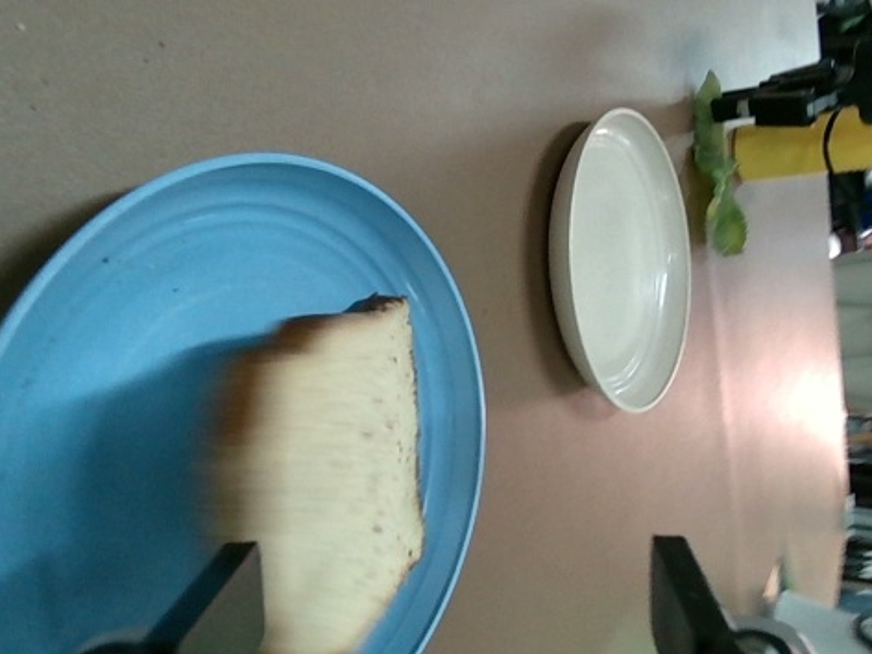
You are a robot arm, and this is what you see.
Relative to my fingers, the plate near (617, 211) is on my right.
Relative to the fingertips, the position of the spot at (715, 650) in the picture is lower.
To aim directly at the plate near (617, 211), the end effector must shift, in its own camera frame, up.
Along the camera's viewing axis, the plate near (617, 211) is 51.2 cm out.
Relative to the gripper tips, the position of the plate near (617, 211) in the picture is higher.
